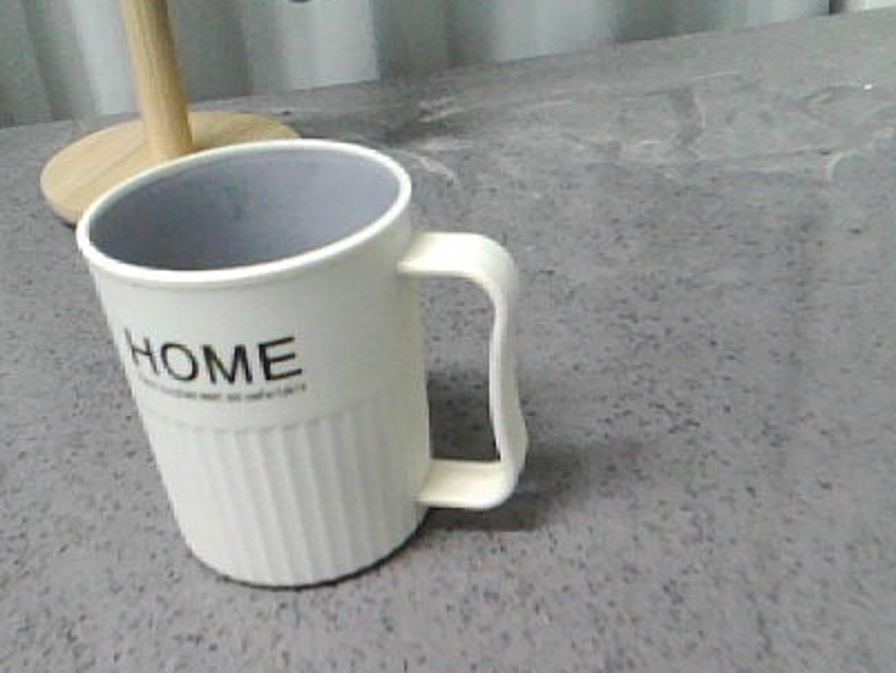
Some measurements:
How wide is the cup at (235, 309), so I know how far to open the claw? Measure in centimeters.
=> 10.0 centimeters.
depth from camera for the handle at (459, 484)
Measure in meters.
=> 0.309 meters.
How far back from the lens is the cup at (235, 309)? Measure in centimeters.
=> 24.5 centimeters.
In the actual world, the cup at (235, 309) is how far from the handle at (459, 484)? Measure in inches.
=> 3.6 inches.
